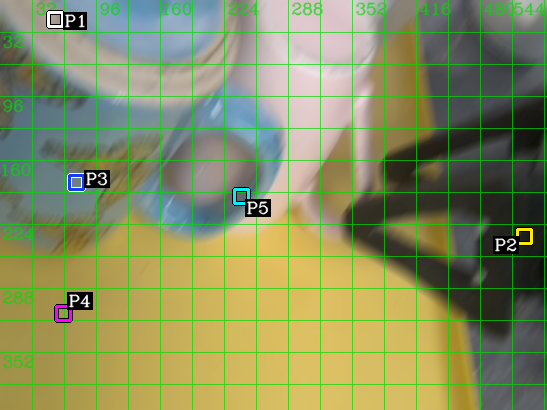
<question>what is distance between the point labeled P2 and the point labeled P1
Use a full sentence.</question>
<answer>A straight line from the point labeled P2 to the point labeled P1 would be 16.8 centimeters long.</answer>
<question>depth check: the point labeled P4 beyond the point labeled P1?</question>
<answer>Yep.</answer>
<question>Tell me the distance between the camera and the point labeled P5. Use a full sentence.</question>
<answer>The estimated depth of the point labeled P5 from the camera is 21.8 centimeters.</answer>
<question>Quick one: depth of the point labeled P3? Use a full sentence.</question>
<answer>By my estimate, the point labeled P3 is 16.7 centimeters from the camera.</answer>
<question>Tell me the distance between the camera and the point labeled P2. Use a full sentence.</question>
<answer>The camera depth at the point labeled P2 is 19.3 centimeters.</answer>
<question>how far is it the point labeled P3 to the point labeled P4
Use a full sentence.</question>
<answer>The actual distance between the point labeled P3 and the point labeled P4 is close to 7.3 centimeters.</answer>
